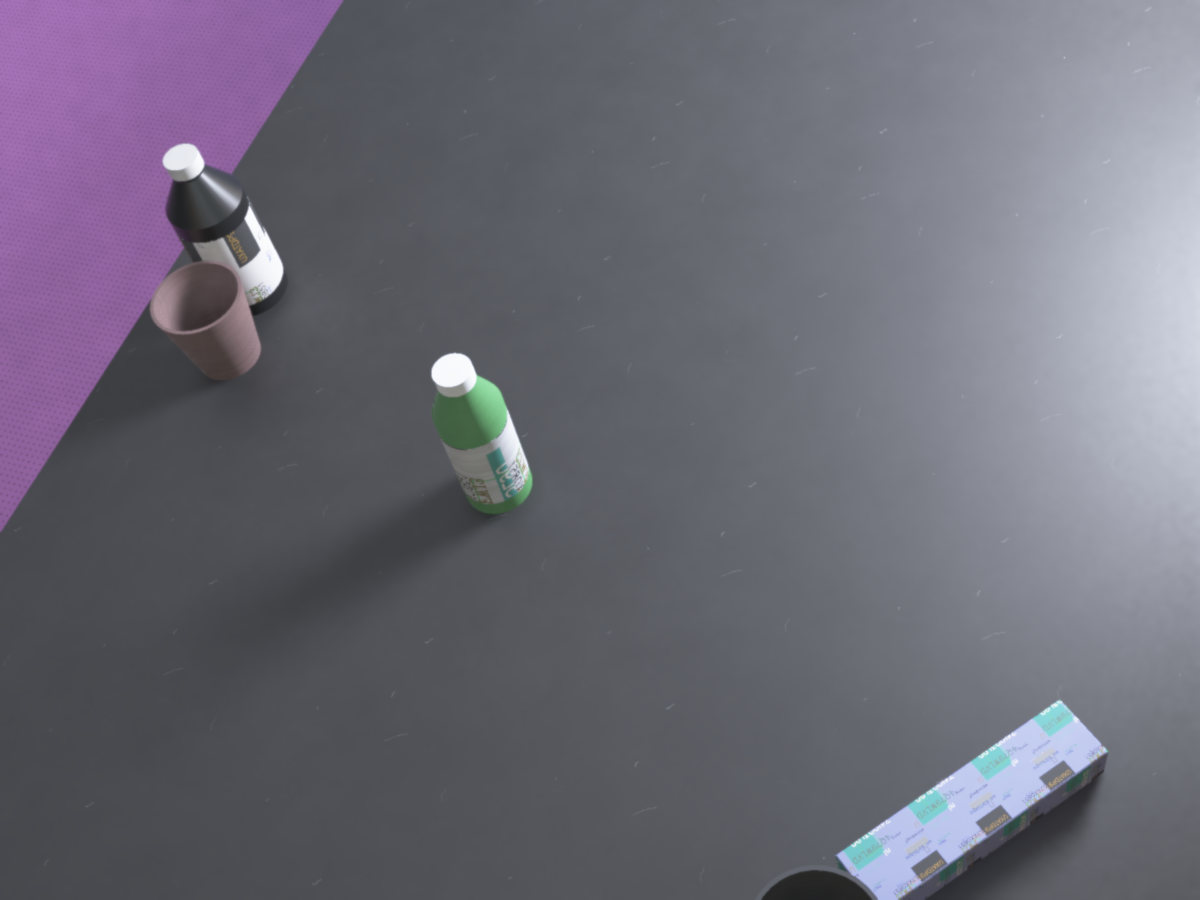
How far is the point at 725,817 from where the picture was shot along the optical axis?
1.072 metres

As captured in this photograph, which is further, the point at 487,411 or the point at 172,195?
the point at 172,195

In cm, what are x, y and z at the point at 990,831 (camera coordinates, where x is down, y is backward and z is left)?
(24.4, -100.0, -25.0)

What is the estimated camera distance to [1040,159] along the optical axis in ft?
4.461

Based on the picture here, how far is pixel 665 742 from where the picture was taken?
3.646ft

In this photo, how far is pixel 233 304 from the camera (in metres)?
1.315

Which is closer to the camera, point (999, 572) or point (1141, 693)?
point (1141, 693)

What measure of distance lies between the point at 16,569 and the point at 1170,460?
92.5cm

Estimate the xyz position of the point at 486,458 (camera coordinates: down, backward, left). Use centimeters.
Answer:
(0.6, -118.5, 8.6)

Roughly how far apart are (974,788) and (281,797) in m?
0.492

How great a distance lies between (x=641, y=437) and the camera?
4.150 feet

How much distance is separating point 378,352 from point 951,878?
0.657m

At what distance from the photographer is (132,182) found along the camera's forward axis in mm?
2499

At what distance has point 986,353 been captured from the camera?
125.4 centimetres

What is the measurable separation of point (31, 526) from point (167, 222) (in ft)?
3.948

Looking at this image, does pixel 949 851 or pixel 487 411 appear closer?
pixel 949 851

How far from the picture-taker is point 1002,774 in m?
1.020

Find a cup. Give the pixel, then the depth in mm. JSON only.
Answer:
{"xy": [202, 306], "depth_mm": 1379}
